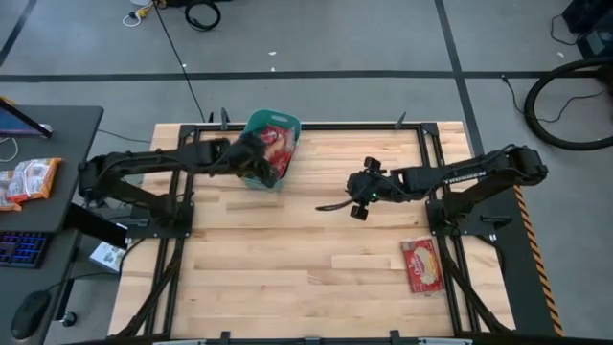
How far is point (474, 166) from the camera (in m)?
0.69
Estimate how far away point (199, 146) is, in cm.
70.9
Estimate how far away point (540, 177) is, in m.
0.68
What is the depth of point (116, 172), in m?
0.65
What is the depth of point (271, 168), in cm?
81.8
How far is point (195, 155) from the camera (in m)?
0.70
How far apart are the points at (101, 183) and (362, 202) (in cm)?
65.0
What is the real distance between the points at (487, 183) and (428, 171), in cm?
18.9
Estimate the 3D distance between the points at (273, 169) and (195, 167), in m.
0.20
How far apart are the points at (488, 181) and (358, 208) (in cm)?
34.3
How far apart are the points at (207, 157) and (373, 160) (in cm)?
45.9
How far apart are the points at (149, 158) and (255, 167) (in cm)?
25.9
